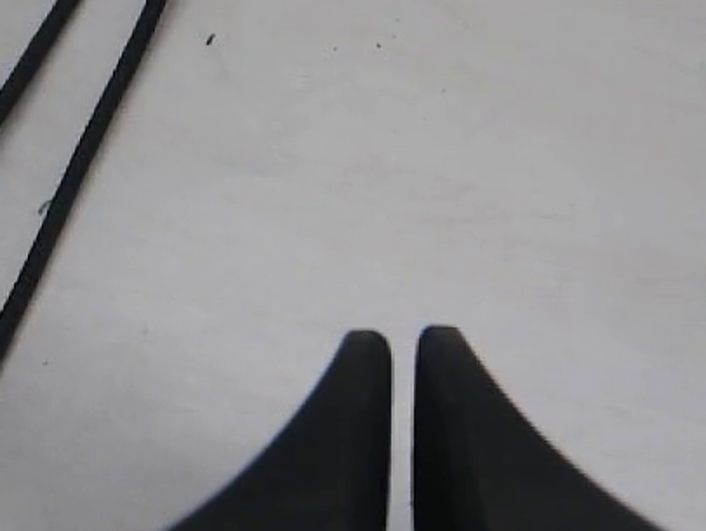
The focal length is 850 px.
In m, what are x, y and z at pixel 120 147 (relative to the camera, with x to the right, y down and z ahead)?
(-0.082, -0.042, 0.302)

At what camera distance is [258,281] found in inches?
11.42

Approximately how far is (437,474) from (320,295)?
200mm

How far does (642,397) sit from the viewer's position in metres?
0.280

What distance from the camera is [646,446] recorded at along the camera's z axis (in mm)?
276

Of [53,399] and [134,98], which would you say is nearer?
[53,399]

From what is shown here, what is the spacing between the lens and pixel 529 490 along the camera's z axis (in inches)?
3.02

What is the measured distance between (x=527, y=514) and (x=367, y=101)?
248mm

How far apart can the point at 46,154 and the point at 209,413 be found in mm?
108

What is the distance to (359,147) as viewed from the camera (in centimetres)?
30.2

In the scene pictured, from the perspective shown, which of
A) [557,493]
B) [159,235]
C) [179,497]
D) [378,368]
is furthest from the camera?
[159,235]

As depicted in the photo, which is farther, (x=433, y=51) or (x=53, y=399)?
(x=433, y=51)

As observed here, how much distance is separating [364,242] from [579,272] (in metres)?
0.074

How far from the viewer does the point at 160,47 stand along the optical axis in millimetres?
312

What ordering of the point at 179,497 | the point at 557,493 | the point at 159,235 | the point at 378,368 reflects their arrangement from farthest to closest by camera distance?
the point at 159,235, the point at 179,497, the point at 378,368, the point at 557,493

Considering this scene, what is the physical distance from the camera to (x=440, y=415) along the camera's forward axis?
92mm

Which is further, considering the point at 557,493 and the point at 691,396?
the point at 691,396

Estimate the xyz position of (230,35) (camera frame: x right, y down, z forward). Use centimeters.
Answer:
(-4.6, -8.5, 31.4)

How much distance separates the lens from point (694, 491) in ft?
0.895

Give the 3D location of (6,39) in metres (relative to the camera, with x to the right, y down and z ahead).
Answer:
(-0.127, -0.083, 0.313)

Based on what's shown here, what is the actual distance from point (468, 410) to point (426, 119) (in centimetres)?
22.4

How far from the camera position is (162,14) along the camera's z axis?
316 millimetres

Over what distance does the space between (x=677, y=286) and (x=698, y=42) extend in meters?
0.095
